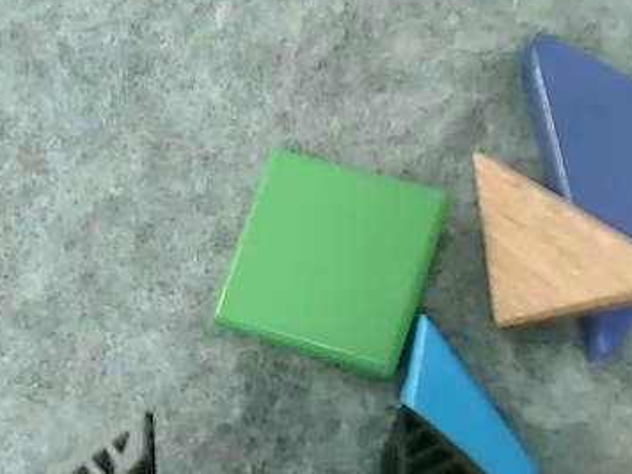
the green square span across - 31 mm
depth to the wooden triangle at pixel (560,261) - 127 mm
the green square camera distance - 136 mm
